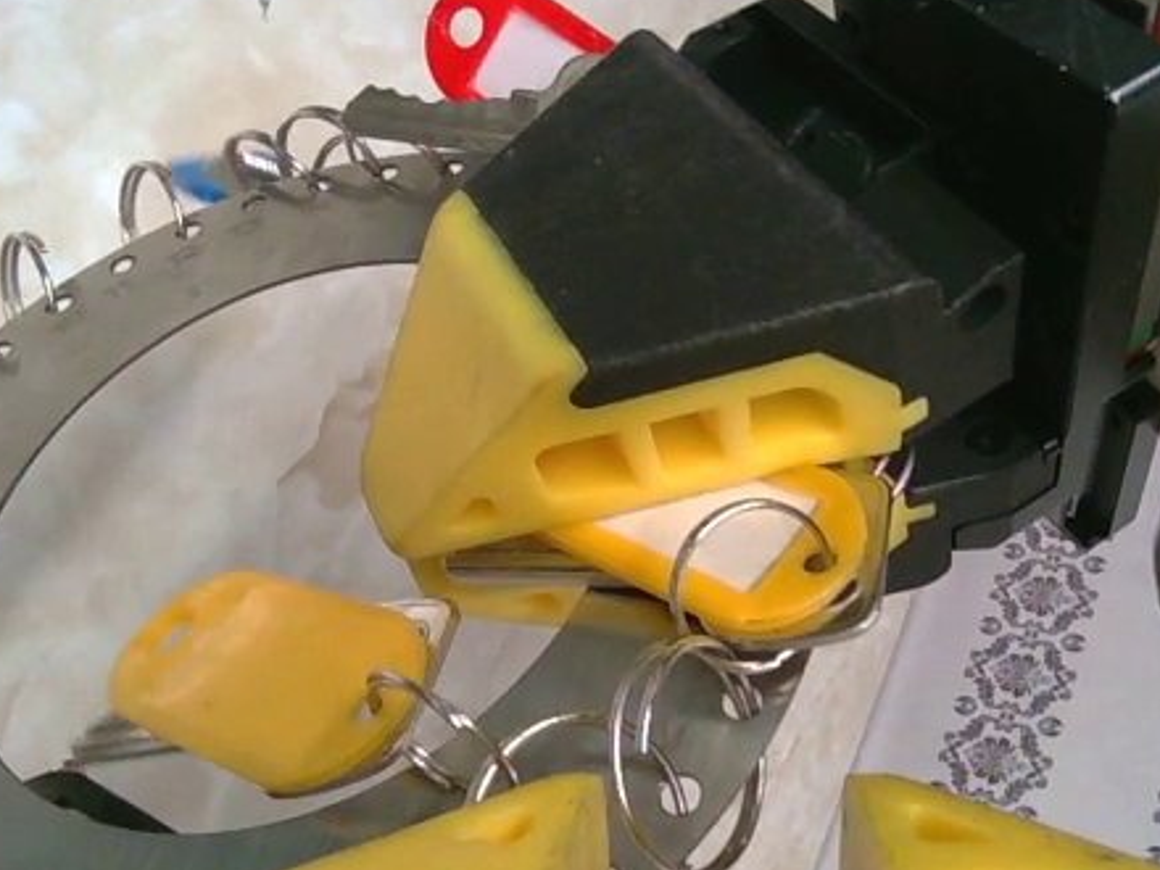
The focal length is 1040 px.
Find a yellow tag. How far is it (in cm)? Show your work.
Pixel: (757, 576)
Edge pixels: (697, 496), (731, 632)
Size in pixels = √((731 − 697)² + (632 − 496)²) = 140 px
Actual size ≈ 1.5 cm
Depth = focal length × actual size / size in pixels = 1040 × 1.5 / 140 = 11.1 cm
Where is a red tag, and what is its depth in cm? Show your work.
Pixel: (499, 35)
Edge pixels: (427, 44), (578, 18)
Size in pixels = √((578 − 427)² + (44 − 18)²) = 153 px
Actual size ≈ 2.4 cm
Depth = focal length × actual size / size in pixels = 1040 × 2.4 / 153 = 16.3 cm
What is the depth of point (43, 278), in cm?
23.5
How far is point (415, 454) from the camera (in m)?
0.116
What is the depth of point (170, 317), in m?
0.166
